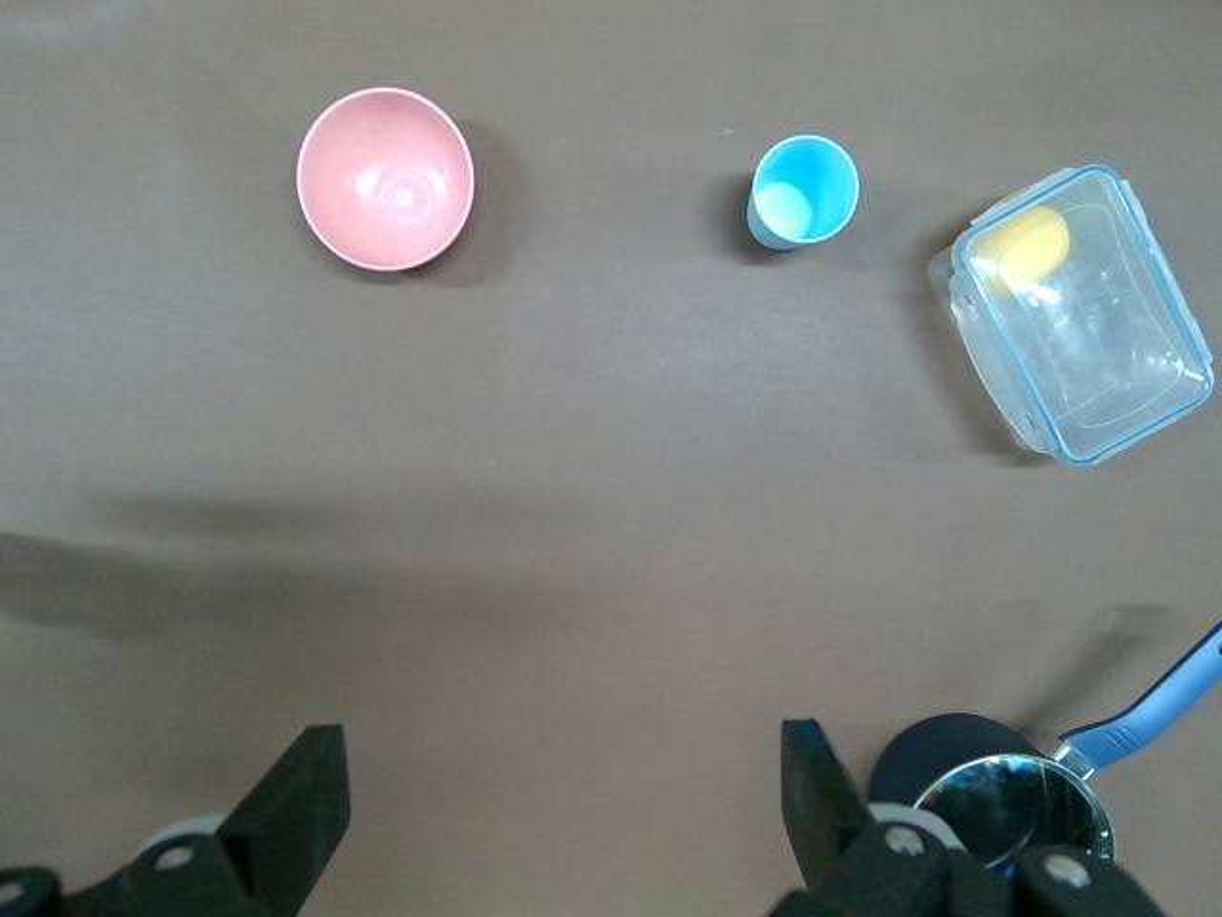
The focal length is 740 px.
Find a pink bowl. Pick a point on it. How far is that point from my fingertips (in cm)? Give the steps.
Where the fingertips would meet: pixel (567, 730), depth ~ 16.4 cm
Pink bowl: pixel (384, 163), depth ~ 58.3 cm
Ahead = object depth - fingertip depth = 58.3 - 16.4 = 41.9 cm
Right of the fingertips ~ -17.3 cm
Down from the fingertips ~ -29.6 cm
Total distance = sqrt(ahead**2 + right**2 + down**2) = sqrt(41.9**2 + (-17.3)**2 + (-29.6)**2) = 54.1 cm
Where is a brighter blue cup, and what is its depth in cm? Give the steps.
Location: (804, 190)
Edge pixels: (802, 136), (802, 245)
Apparent size = 245 - 136 = 109 px
Real size ~ 8.5 cm
Distance from the camera = focal length * real size / apparent size = 740 * 8.5 / 109 = 57.7 cm
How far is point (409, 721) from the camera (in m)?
0.65
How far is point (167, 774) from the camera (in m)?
0.65
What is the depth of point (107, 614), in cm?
63.8
